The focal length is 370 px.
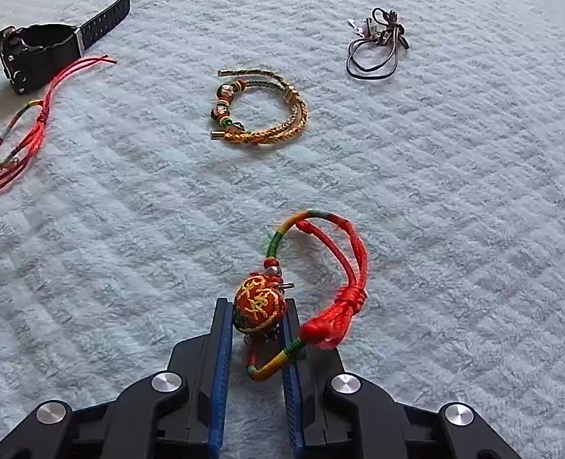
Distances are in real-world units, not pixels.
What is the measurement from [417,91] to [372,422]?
0.631ft

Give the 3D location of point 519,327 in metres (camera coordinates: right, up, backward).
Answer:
(0.098, -0.040, -0.125)

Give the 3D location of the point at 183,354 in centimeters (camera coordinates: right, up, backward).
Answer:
(-2.5, -3.2, -8.8)

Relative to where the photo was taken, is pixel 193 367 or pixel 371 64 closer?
pixel 193 367

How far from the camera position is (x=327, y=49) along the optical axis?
0.221 metres

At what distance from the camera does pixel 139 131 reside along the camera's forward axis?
6.91 inches

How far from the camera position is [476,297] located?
133 mm

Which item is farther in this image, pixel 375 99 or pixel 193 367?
pixel 375 99

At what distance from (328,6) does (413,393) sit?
0.280 meters

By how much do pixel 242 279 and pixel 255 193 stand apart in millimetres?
40

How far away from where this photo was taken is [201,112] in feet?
0.605

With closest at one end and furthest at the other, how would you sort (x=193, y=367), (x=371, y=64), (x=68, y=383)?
(x=193, y=367) < (x=68, y=383) < (x=371, y=64)

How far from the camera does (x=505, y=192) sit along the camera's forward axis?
6.38 inches

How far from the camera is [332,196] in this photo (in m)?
0.156

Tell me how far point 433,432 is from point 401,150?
13.7 centimetres

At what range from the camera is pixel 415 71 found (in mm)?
214

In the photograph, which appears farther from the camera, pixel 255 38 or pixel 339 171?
pixel 255 38

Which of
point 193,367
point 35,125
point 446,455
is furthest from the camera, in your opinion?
point 35,125

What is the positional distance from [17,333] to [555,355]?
223 mm

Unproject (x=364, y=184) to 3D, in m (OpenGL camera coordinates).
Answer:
(0.036, 0.020, -0.160)

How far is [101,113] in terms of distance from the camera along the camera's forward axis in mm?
186

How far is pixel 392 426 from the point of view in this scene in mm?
63

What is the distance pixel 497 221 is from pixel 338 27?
0.584ft
